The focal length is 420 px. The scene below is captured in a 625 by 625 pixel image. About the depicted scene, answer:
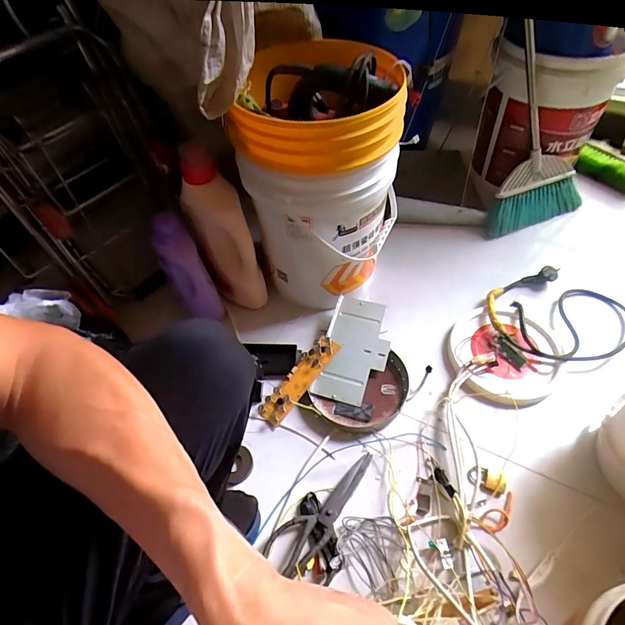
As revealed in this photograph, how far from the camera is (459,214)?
1.08 m

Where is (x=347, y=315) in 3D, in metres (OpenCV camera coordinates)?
(0.077, 0.007, 0.921)

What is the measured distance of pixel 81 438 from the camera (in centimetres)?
26.8

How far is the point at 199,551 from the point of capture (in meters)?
0.22

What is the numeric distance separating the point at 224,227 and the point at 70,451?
24.51 inches

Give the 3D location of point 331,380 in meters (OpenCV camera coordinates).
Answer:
(0.038, 0.140, 0.854)

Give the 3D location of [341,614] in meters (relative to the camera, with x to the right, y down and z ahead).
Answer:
(0.015, 0.149, 0.206)

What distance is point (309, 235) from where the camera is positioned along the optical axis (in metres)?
0.79

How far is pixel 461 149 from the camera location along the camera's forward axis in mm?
1292

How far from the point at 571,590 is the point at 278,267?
74.0 cm

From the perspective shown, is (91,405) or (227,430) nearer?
(91,405)

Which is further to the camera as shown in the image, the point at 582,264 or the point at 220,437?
the point at 582,264

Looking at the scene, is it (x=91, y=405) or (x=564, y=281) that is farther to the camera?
(x=564, y=281)

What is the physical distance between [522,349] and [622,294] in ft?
2.20

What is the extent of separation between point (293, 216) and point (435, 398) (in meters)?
0.45

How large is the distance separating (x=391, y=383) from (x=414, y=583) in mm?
347

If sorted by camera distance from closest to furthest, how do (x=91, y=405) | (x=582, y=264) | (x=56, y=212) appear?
1. (x=91, y=405)
2. (x=56, y=212)
3. (x=582, y=264)

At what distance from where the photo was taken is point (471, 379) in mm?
816

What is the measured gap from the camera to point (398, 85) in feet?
2.14

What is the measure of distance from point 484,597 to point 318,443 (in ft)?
1.13

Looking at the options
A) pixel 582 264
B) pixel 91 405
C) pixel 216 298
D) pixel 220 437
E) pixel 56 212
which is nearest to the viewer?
pixel 91 405

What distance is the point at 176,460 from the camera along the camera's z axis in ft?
0.89

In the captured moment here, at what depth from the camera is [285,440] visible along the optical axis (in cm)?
79.5
